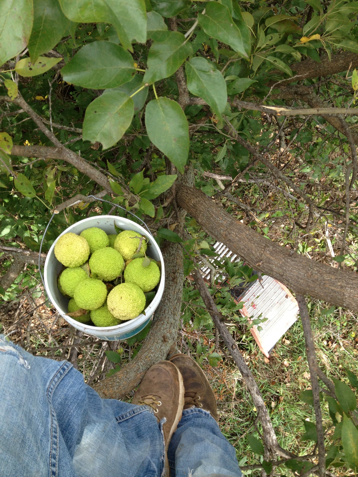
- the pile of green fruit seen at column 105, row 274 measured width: 25.8 centimeters
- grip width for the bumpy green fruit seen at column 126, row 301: 8.7 centimeters
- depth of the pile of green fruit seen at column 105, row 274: 103.5 centimeters
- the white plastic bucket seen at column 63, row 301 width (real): 30.4 centimeters
